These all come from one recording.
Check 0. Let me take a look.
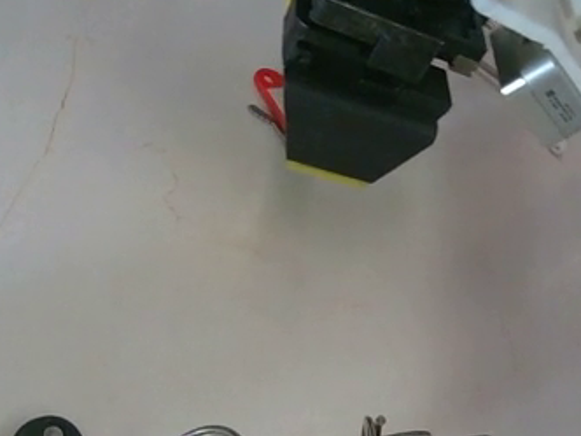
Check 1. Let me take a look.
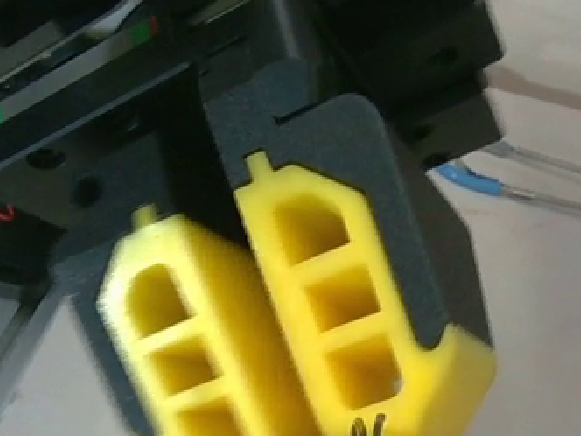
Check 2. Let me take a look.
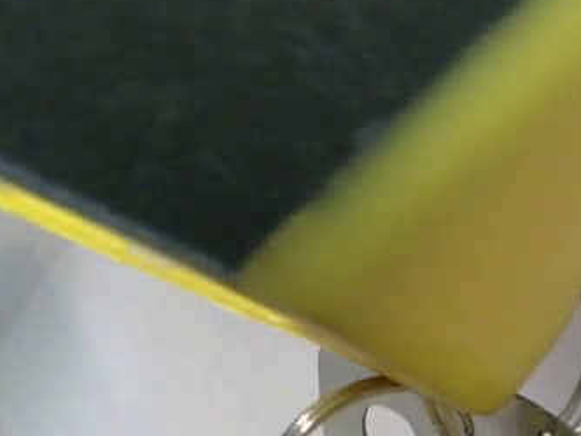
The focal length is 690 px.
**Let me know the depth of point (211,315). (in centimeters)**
Close to 35.6 cm.

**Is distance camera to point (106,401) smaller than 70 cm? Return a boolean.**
True

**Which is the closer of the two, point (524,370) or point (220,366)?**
Point (524,370) is closer.

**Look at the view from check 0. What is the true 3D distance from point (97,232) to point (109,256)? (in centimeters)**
I get 1.0 cm.

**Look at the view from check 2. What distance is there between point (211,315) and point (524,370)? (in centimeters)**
Best guess: 30.5 cm.

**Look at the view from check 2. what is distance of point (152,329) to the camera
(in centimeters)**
35.8 cm, roughly.

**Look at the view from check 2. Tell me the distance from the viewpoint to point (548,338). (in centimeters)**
Point (548,338) sits about 6.1 cm away.

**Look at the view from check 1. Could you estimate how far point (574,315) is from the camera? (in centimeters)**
Point (574,315) sits about 39.6 cm away.

